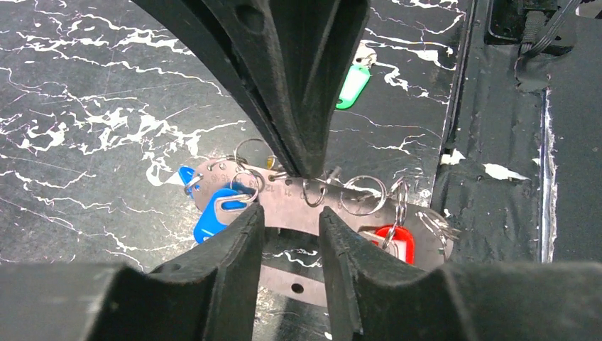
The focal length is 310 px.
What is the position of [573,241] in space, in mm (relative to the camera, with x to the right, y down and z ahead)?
(179, 44, 195)

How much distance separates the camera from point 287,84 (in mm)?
105

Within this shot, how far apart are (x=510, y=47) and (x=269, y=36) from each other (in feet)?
0.927

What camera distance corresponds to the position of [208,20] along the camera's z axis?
9.4 centimetres

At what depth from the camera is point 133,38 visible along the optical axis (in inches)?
12.57

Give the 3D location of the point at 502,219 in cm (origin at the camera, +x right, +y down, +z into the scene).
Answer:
(14.3, 3.2, 20.9)

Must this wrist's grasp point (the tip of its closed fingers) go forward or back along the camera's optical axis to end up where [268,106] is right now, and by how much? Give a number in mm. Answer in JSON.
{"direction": "back", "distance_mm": 37}

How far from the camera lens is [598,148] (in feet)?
0.726

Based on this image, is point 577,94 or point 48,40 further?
point 48,40

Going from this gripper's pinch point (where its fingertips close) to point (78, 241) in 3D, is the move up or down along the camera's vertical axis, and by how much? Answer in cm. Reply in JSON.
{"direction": "down", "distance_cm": 3.3}

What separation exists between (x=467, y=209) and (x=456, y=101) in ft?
0.307

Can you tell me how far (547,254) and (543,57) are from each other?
177 millimetres

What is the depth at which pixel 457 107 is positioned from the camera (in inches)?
9.84

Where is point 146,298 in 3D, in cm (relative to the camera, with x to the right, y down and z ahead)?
(-1.9, 1.6, 3.9)

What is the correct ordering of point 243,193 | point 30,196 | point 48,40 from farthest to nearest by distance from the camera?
point 48,40 → point 30,196 → point 243,193

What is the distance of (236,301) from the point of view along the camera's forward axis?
7.8 cm

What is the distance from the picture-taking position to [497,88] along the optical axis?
10.11 inches

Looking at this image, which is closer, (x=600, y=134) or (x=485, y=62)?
(x=600, y=134)

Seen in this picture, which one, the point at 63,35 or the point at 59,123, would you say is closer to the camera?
the point at 59,123

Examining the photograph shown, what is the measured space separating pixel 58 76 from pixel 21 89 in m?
0.037

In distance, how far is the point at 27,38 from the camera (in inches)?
13.20

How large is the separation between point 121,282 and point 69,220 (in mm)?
256

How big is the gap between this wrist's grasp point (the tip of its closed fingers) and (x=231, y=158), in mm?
57

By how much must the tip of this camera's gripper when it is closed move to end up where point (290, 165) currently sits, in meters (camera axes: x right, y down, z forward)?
(0.000, -0.021, -0.012)

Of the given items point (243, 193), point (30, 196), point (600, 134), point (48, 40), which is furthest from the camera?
point (48, 40)

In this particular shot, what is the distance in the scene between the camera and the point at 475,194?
0.219 m

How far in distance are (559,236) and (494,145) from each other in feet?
0.246
